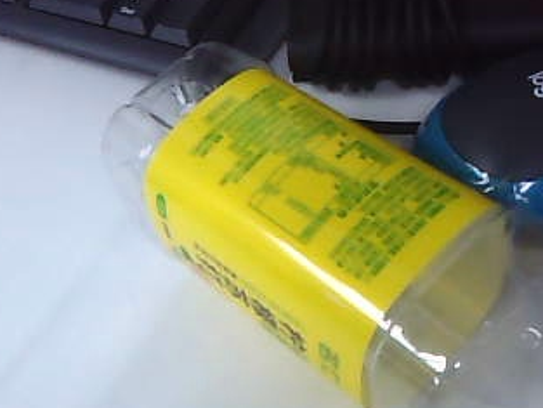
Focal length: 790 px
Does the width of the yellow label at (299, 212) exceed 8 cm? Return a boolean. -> false
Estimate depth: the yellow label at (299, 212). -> about 197 mm
